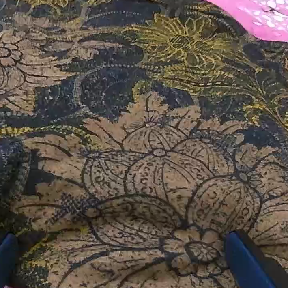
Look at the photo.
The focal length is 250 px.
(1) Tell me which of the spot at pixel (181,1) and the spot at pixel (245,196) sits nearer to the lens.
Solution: the spot at pixel (245,196)
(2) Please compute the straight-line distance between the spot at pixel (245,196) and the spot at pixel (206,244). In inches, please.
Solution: 1.2 in
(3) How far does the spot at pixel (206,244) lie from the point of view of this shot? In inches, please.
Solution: 4.1 in
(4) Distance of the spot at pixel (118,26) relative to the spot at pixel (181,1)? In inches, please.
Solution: 3.1 in
